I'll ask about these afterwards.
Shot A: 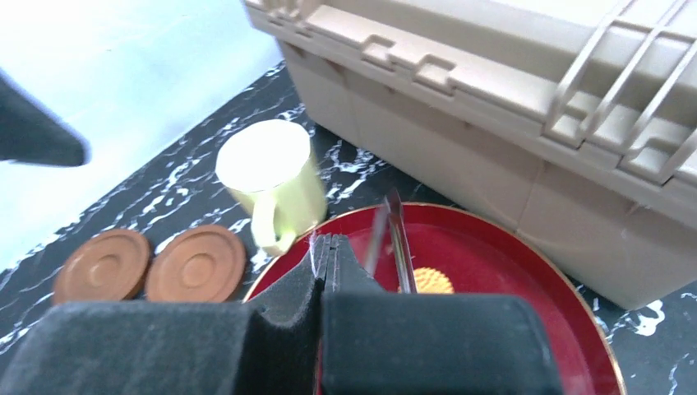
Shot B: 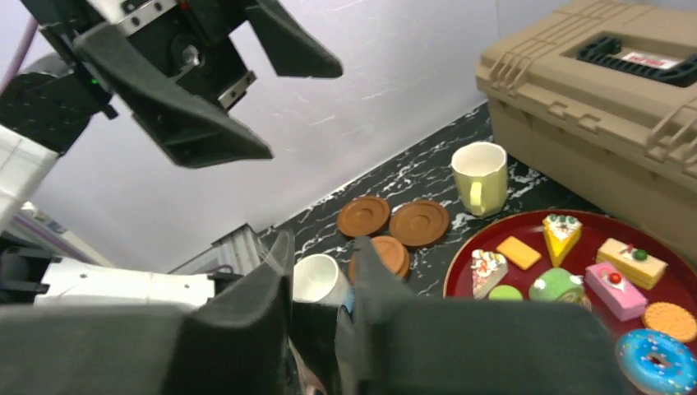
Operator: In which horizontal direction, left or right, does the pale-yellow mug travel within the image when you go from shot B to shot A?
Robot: Left
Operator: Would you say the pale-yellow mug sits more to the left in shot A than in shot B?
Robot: Yes
